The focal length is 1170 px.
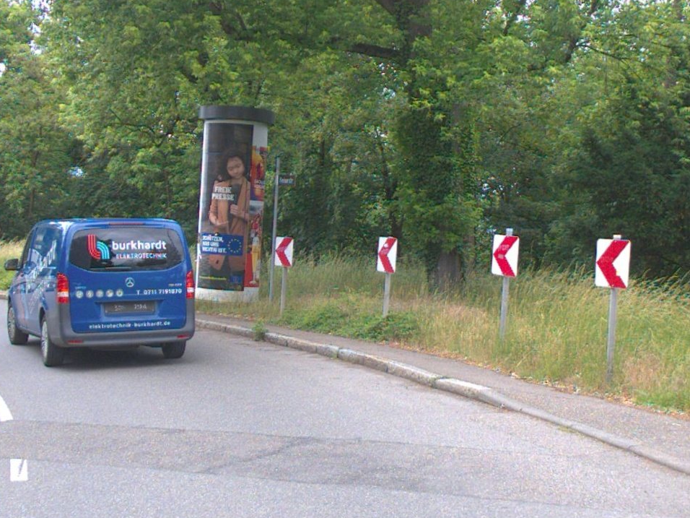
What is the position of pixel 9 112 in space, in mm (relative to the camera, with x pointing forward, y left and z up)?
(48231, 13797, 5758)

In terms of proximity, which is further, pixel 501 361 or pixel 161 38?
pixel 161 38

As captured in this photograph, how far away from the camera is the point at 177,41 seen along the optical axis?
19740 millimetres

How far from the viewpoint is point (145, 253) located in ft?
48.1

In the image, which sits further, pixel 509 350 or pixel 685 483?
pixel 509 350

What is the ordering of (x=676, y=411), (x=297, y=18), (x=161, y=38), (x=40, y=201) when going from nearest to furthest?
(x=676, y=411) < (x=161, y=38) < (x=297, y=18) < (x=40, y=201)

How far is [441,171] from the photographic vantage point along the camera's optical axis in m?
22.4

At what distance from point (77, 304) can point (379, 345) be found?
421 centimetres

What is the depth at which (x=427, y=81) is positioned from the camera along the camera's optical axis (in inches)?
783

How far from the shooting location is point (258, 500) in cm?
733

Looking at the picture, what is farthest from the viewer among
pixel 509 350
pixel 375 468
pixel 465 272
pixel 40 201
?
pixel 40 201

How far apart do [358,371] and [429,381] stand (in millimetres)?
1371

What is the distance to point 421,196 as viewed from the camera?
2229cm

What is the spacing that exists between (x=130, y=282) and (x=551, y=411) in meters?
6.22

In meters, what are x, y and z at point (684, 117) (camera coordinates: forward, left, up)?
(19.15, -5.62, 2.24)

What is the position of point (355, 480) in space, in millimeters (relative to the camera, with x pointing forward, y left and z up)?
(8009, -73, -1443)

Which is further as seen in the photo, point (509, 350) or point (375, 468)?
point (509, 350)

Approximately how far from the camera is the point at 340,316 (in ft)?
62.9

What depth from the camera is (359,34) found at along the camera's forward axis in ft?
66.5

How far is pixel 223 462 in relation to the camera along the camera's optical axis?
859 centimetres

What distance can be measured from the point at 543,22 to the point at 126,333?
26.6 ft

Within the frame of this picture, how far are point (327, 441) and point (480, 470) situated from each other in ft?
5.71

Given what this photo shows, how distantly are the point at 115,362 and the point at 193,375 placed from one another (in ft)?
6.24
